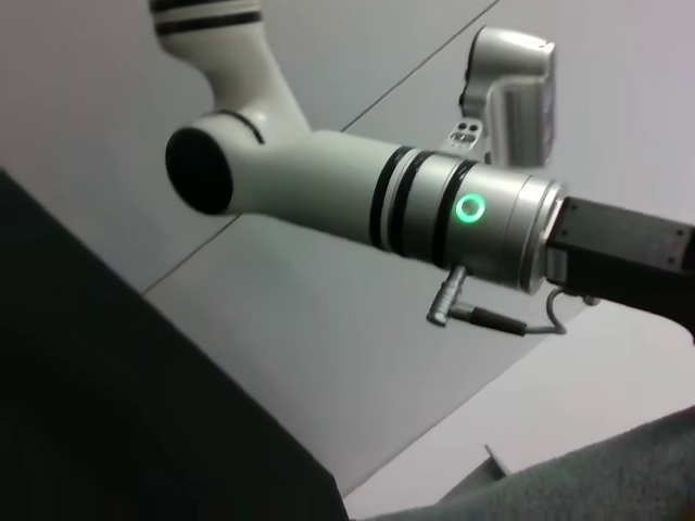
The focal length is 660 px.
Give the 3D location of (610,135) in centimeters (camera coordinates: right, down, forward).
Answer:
(30.4, -15.1, 78.6)

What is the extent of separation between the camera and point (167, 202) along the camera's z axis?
26.59 inches

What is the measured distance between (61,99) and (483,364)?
56.6 cm

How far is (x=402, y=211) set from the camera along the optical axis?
0.885 ft

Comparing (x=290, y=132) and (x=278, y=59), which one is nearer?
(x=290, y=132)

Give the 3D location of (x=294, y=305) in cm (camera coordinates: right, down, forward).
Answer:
(-6.8, 5.0, 74.6)

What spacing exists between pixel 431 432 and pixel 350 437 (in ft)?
0.34

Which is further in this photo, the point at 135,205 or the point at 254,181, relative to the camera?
the point at 135,205

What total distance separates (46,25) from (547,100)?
49.8 centimetres

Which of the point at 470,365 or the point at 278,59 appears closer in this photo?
the point at 278,59

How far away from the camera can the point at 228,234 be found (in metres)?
0.70

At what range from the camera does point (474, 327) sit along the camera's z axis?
818 mm

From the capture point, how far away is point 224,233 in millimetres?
699

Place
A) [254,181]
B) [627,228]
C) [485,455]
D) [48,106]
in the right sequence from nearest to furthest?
1. [627,228]
2. [254,181]
3. [48,106]
4. [485,455]

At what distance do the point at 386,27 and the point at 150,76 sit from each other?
0.786ft

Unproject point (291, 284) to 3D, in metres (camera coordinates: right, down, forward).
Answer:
(-0.071, 0.026, 0.737)

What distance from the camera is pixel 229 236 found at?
2.301 ft

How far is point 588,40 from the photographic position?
0.74 meters

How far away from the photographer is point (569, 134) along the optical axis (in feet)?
2.53

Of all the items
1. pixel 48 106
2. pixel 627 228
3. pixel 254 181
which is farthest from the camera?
pixel 48 106

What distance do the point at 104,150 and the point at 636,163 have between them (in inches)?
23.99

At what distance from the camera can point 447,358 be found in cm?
82.3

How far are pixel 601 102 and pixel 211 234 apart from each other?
0.47 meters
